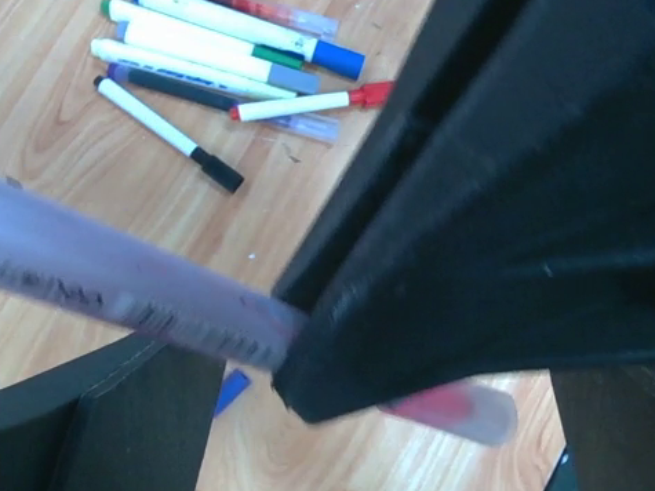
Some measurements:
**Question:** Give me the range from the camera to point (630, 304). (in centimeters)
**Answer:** Roughly 8.4 cm.

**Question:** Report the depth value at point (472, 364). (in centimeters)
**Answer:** Roughly 8.8 cm.

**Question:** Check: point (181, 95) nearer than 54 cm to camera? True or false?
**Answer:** True.

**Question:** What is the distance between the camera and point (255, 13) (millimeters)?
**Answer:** Roughly 372 mm.

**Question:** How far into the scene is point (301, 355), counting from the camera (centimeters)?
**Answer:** Roughly 8.7 cm.

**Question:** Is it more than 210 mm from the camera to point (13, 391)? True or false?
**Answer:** False.

